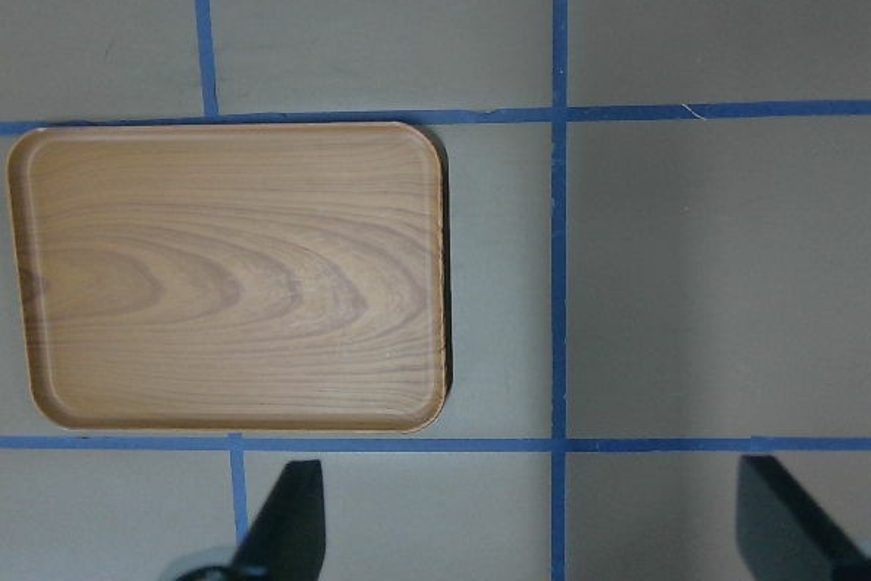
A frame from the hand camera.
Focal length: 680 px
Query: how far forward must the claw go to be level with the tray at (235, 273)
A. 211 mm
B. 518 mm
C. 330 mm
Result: C
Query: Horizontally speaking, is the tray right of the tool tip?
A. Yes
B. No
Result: B
